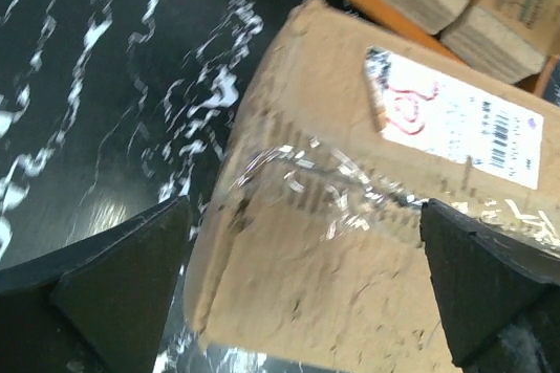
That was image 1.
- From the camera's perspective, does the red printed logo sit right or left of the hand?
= right
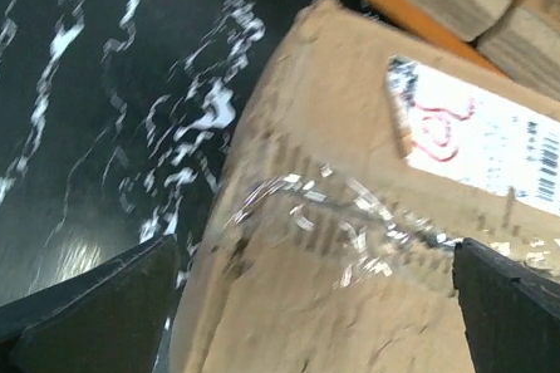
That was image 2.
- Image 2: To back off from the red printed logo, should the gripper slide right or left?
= left
